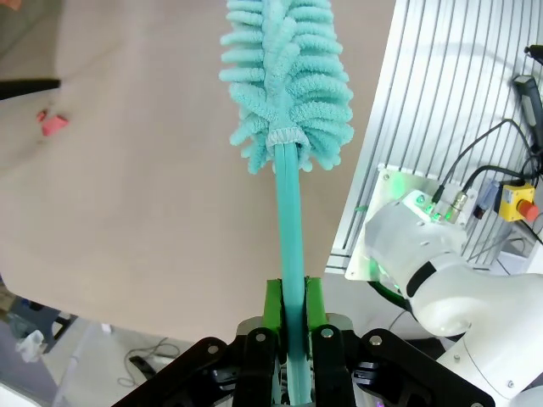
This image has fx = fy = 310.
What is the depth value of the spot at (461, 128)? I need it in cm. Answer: It's about 49.7cm away.
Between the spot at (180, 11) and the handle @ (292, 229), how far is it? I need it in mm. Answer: It's about 301mm.
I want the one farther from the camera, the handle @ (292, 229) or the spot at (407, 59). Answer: The spot at (407, 59) is the farther one.
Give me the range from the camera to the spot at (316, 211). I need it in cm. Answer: Its depth is about 39.9cm.
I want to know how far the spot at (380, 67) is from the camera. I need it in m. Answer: Roughly 0.322m from the viewpoint.
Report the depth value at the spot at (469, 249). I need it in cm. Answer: It's 61.1cm away.
